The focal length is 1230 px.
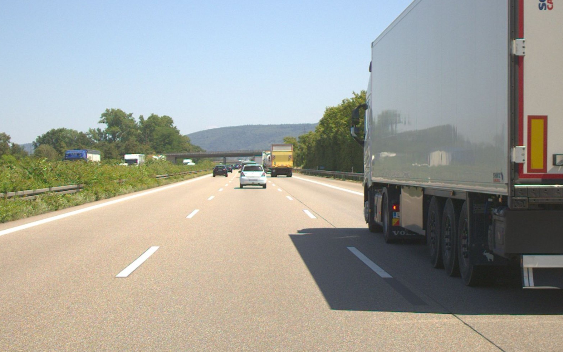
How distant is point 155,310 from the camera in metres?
12.7

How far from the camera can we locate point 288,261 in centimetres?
1892

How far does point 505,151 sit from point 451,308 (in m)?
1.74

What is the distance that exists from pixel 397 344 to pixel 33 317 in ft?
12.5

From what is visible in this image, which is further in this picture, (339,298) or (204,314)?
(339,298)

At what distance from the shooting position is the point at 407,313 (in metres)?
12.5

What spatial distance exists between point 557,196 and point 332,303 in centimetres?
333

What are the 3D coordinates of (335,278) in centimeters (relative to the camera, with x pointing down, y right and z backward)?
(133, 71, -1604)

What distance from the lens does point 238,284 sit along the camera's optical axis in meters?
15.3

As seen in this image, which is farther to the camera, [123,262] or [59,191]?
[59,191]

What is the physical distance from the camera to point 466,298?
13821mm

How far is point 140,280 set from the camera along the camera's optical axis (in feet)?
51.7

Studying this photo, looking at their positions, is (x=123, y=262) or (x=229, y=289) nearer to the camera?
(x=229, y=289)

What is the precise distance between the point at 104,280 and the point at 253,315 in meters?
3.98

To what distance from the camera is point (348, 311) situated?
495 inches

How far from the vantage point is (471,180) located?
1479 centimetres

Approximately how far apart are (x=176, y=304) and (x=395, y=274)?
4.50m

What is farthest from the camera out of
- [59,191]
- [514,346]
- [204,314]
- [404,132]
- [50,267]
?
[59,191]

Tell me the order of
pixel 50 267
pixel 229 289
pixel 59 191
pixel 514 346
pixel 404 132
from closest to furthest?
pixel 514 346
pixel 229 289
pixel 50 267
pixel 404 132
pixel 59 191

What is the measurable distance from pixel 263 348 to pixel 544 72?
11.6 ft

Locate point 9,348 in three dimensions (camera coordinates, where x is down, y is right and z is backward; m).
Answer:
(1.40, -2.22, -9.96)

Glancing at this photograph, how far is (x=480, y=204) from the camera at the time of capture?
15018 mm

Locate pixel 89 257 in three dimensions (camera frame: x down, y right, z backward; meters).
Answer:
(1.30, -3.07, -19.54)
